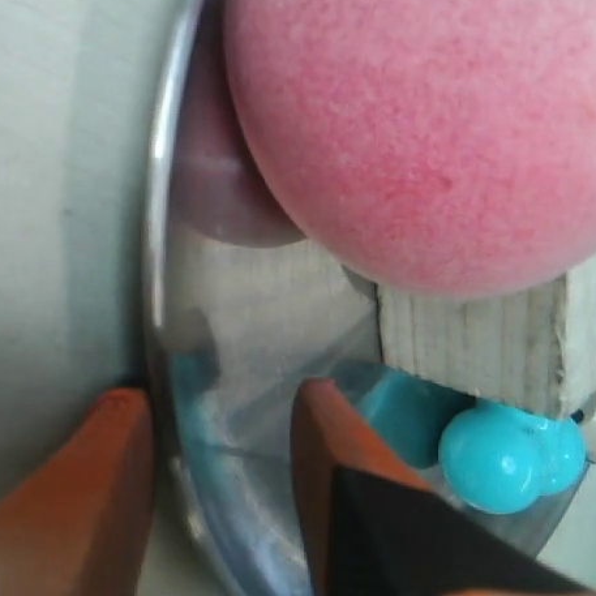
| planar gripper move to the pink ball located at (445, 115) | 30 millimetres to the right, 58 millimetres up. |
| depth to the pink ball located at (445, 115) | 90 millimetres. |
